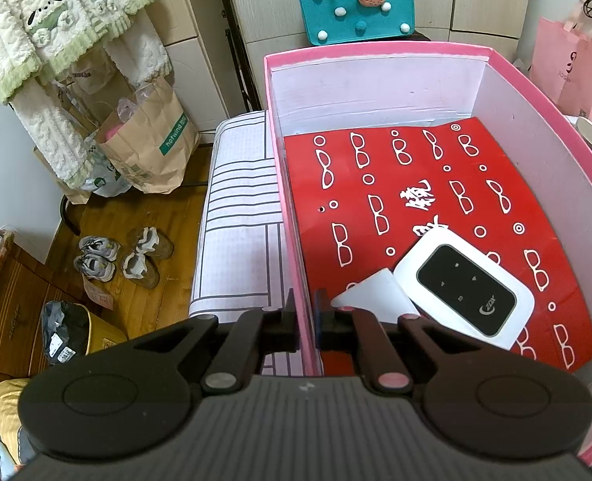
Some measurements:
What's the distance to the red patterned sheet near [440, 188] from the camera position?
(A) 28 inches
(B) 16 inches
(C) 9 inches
(C)
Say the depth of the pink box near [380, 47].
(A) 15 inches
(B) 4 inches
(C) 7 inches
(C)
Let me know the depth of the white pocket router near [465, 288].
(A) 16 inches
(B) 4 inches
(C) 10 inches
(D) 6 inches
(D)
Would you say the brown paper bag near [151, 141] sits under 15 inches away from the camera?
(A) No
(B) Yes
(A)
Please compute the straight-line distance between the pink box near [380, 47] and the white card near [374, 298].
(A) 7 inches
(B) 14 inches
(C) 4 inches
(A)
